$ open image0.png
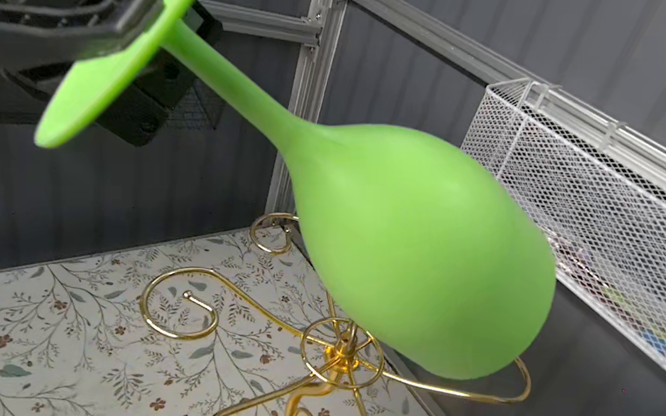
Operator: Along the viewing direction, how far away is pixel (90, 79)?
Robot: 12.2 cm
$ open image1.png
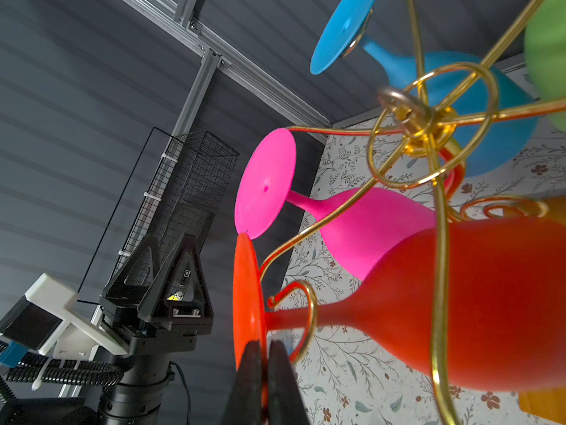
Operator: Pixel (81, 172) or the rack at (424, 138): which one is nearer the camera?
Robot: the rack at (424, 138)
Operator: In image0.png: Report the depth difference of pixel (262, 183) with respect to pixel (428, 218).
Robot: 81.9 cm
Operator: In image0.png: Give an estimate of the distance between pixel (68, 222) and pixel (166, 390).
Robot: 33.5 cm
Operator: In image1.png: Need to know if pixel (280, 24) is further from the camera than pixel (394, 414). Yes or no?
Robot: yes
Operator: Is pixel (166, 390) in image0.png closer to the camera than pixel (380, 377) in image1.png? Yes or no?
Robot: no
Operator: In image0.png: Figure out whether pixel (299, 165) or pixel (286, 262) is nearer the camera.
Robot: pixel (299, 165)
